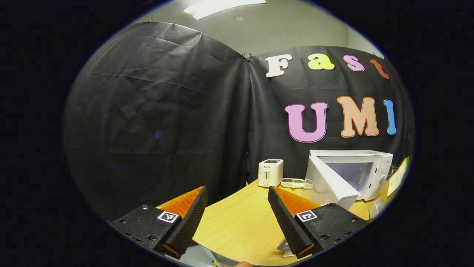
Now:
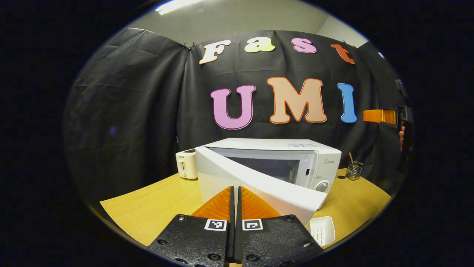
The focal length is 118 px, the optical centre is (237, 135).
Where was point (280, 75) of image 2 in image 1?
[345, 94]
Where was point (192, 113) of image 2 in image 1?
[267, 125]
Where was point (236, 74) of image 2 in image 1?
[308, 91]
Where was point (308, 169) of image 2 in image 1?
[376, 168]
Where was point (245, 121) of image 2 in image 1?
[320, 135]
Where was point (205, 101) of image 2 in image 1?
[277, 114]
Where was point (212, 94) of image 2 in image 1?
[286, 108]
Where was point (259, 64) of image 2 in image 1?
[326, 82]
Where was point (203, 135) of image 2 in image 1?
[275, 147]
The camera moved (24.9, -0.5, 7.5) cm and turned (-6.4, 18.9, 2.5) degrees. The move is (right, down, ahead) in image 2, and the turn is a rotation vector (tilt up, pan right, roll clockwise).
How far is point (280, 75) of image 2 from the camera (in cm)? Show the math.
Same point in image 1: (345, 94)
Lens distortion: too large to triangulate
Depth by eye ≈ 56.3 cm
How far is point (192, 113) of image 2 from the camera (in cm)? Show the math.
Same point in image 1: (267, 125)
Lens distortion: too large to triangulate
Depth by eye ≈ 80.6 cm
